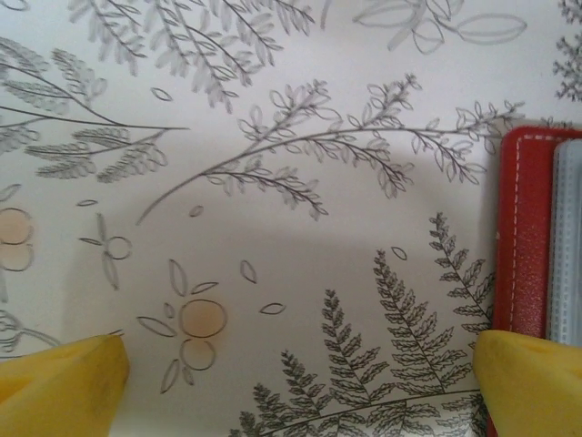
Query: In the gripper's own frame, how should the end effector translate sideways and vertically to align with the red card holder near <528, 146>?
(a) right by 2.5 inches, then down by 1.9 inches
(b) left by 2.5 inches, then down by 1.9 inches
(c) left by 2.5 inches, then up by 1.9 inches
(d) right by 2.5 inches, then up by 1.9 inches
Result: (d) right by 2.5 inches, then up by 1.9 inches
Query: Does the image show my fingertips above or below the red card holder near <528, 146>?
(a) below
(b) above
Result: (a) below
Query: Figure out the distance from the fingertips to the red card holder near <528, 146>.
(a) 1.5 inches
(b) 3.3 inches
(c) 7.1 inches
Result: (b) 3.3 inches
